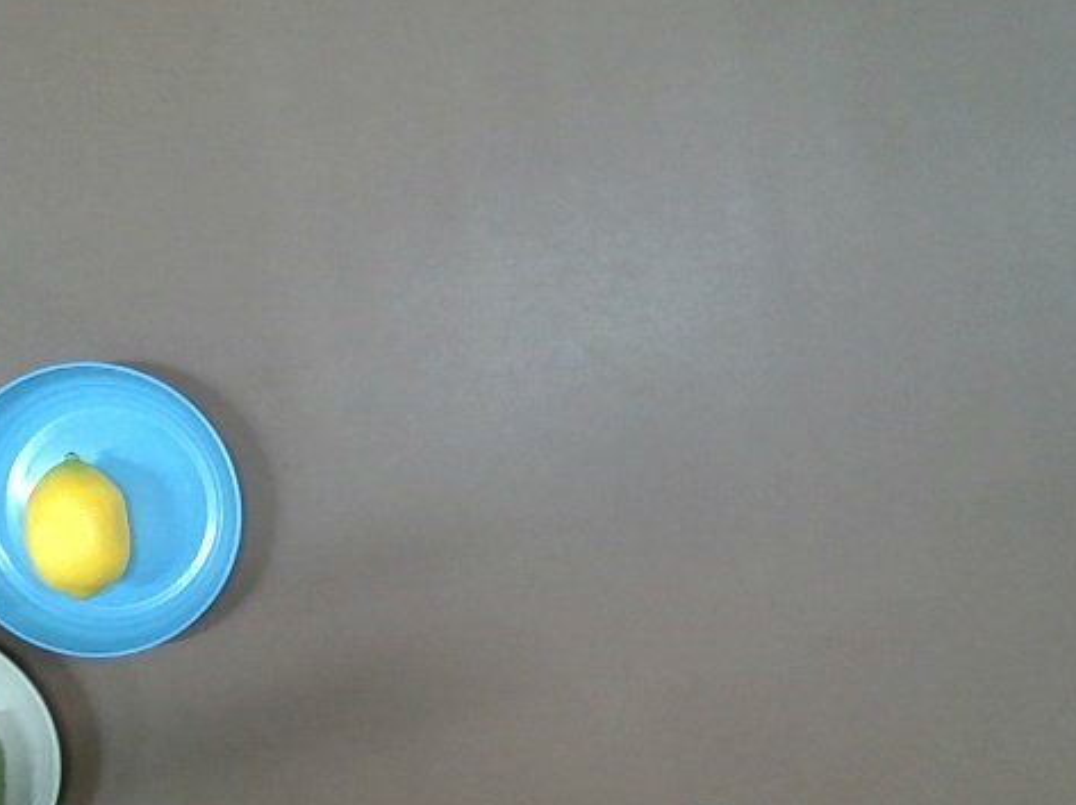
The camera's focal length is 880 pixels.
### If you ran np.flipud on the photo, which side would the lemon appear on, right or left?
Left

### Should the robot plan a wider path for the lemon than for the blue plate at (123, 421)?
No

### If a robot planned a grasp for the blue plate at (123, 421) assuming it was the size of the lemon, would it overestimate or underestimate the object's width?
Underestimate

